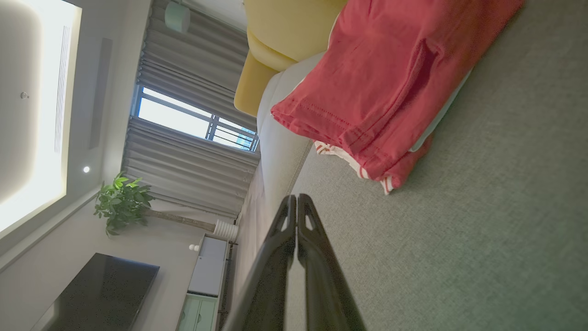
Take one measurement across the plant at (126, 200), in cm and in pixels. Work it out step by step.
Real size ≈ 69.4 cm
Endpoints: (95, 211), (148, 193)
Apparent size = √((148 − 95)² + (211 − 193)²) = 56 px
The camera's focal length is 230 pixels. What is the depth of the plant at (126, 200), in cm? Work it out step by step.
Depth = focal length × real size ÷ apparent size = 230 × 69.4 ÷ 56 = 285.0 cm
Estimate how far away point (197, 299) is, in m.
2.246
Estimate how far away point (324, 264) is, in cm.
6.7
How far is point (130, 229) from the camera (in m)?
3.085
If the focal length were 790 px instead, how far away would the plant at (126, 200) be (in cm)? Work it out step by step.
Depth = focal length × real size ÷ apparent size = 790 × 69.4 ÷ 56 = 979.0 cm
